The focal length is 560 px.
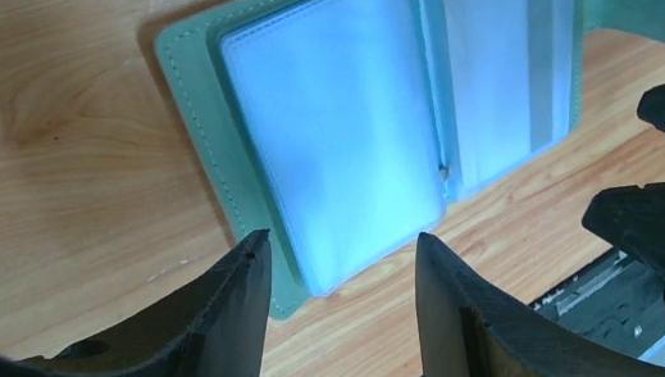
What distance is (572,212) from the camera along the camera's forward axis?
27.4cm

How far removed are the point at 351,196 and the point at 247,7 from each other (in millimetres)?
68

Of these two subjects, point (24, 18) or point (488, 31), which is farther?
point (488, 31)

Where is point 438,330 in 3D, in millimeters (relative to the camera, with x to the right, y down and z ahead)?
(21, 28, 110)

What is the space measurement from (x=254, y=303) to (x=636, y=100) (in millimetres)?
232

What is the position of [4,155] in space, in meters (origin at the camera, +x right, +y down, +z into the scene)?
(-0.078, -0.008, 0.133)

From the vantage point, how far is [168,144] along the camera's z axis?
0.153 meters

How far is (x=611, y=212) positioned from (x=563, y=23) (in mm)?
86

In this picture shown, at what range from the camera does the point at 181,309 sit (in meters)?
0.092

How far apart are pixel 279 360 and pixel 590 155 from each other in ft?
0.570

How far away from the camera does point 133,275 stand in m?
0.163

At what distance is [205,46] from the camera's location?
5.60 inches

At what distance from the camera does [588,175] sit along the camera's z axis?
10.59 inches

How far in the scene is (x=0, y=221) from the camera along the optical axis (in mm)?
139

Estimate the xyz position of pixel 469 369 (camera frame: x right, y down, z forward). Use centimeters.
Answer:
(2.1, 2.7, 8.3)

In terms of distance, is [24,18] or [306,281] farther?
[306,281]

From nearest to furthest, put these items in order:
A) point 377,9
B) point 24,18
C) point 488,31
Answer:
point 24,18 < point 377,9 < point 488,31

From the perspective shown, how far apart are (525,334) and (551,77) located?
0.151 metres

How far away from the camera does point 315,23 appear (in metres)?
0.149

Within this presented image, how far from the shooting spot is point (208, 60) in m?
0.144

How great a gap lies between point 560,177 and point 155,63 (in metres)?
0.193

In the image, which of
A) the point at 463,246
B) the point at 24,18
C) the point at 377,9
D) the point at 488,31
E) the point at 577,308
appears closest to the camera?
the point at 24,18
